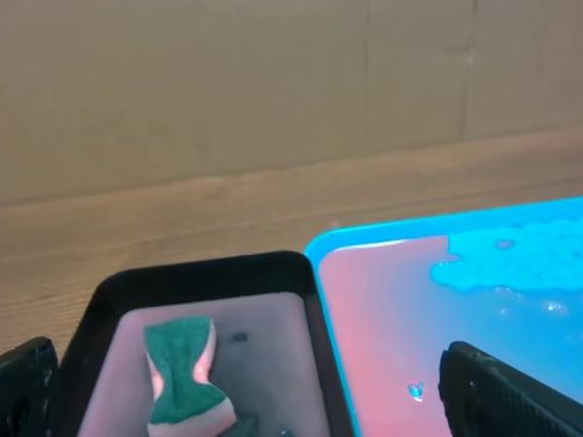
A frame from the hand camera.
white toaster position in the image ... White toaster not found
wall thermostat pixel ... Not in the image
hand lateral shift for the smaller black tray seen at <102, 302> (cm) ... 13 left
